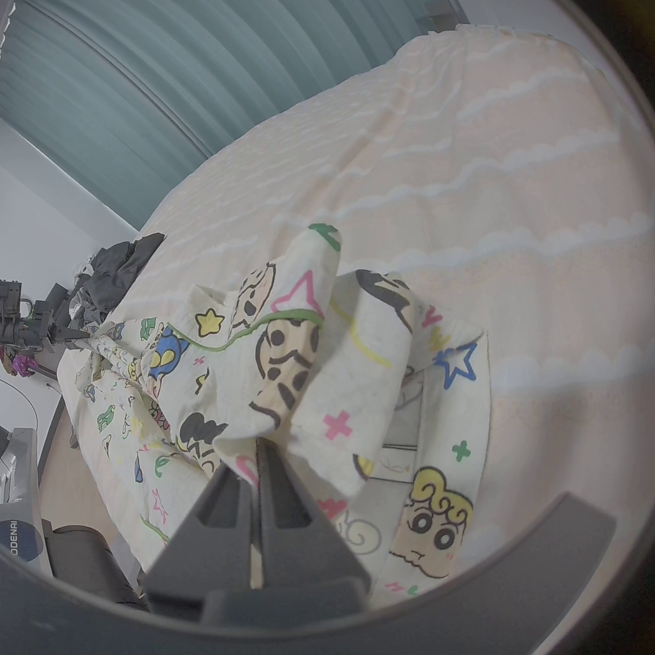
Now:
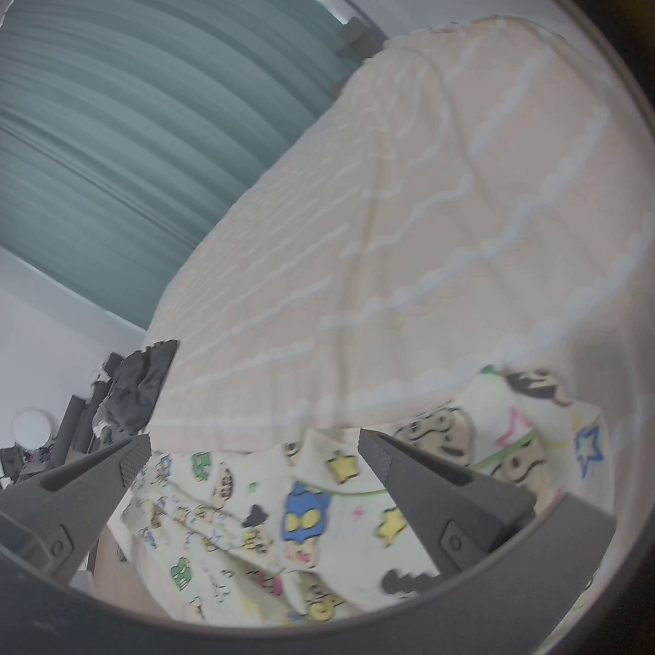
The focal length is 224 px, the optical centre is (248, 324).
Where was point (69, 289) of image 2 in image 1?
[73, 176]
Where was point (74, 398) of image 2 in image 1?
[57, 286]
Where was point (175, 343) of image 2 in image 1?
[161, 237]
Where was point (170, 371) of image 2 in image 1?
[150, 260]
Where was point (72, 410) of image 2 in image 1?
[53, 297]
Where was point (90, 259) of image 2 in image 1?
[100, 148]
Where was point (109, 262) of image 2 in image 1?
[119, 155]
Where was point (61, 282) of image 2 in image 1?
[66, 169]
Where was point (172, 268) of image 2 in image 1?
[182, 174]
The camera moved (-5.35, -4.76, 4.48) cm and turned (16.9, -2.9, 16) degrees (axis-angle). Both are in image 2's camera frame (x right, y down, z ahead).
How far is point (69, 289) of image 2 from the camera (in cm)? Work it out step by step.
Match in image 1: (73, 176)
Lens distortion: too large to triangulate
Depth by eye ≈ 220.5 cm
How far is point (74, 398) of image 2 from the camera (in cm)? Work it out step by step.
Match in image 1: (57, 286)
Lens distortion: too large to triangulate
Depth by eye ≈ 199.9 cm
